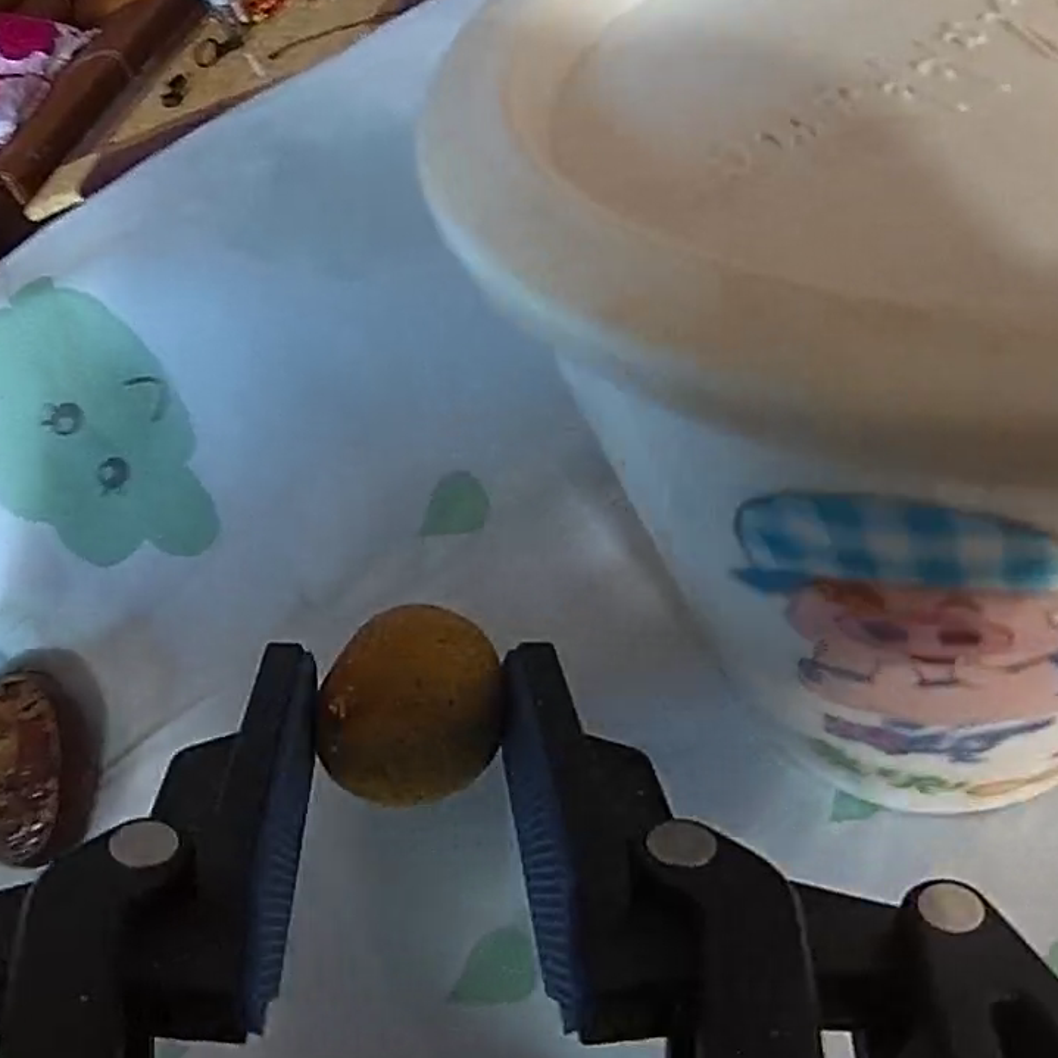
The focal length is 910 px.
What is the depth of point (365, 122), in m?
0.181
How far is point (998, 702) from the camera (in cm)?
6.4
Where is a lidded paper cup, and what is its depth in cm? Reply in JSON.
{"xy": [979, 306], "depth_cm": 4.7}
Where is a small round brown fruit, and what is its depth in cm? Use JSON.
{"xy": [409, 705], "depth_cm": 11.4}
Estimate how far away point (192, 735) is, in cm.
16.9
